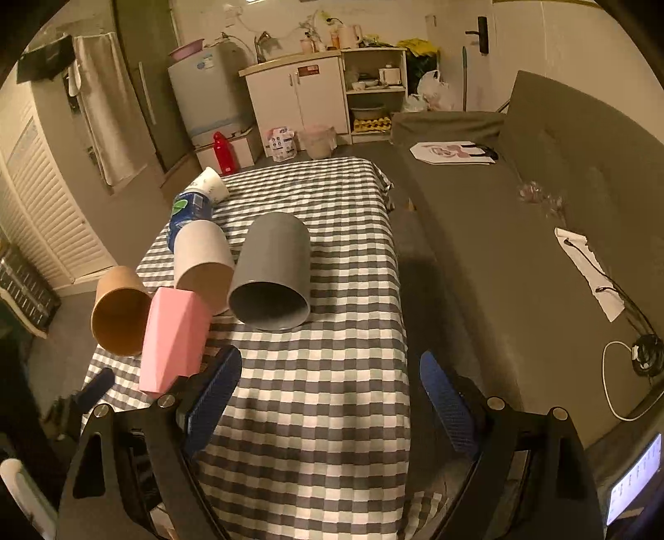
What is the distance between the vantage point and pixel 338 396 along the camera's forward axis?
18.1 centimetres

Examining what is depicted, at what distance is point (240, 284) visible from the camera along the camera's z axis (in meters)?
0.187

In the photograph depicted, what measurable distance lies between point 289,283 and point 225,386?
0.353 ft

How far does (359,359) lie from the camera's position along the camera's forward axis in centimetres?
19.8

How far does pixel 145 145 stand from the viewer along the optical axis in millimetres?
1084

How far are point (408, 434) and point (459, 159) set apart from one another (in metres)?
0.976

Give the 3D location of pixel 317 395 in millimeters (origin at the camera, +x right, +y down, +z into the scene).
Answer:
(-11, 90, 184)

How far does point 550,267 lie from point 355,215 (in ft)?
1.712

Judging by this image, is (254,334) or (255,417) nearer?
(255,417)

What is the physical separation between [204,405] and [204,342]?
159 mm

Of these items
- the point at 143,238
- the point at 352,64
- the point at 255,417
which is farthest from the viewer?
the point at 352,64

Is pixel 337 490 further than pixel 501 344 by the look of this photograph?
No

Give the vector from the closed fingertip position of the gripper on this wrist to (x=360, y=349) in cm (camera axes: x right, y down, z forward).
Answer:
(2.2, 2.2, 7.4)

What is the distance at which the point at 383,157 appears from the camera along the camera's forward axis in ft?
5.207

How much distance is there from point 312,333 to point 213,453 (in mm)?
139

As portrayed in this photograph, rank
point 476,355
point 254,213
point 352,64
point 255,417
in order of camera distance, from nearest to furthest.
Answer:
1. point 255,417
2. point 254,213
3. point 476,355
4. point 352,64

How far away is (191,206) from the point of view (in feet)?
1.001

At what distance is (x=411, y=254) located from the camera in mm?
957

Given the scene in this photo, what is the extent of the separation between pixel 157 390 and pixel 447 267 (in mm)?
640

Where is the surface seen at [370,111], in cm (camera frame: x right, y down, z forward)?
(30.3, -130.4, 168.2)

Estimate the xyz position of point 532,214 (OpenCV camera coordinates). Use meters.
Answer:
(0.614, -0.198, 0.590)

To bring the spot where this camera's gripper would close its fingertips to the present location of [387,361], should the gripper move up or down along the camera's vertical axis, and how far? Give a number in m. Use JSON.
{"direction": "down", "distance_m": 0.029}

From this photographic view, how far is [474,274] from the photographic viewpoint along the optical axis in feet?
1.613

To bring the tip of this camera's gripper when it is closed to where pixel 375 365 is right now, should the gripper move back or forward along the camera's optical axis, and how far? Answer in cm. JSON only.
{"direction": "forward", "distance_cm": 6.3}

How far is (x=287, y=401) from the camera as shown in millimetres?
183

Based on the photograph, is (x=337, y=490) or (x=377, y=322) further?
(x=377, y=322)

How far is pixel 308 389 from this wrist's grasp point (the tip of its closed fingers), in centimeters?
8.0
